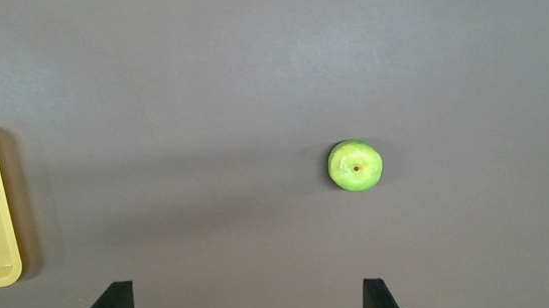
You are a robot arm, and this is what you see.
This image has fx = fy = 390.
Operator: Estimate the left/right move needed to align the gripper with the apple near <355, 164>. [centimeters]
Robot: Right: 13.4 centimeters.
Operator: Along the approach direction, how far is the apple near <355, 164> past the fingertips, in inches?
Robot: 16.2 inches.
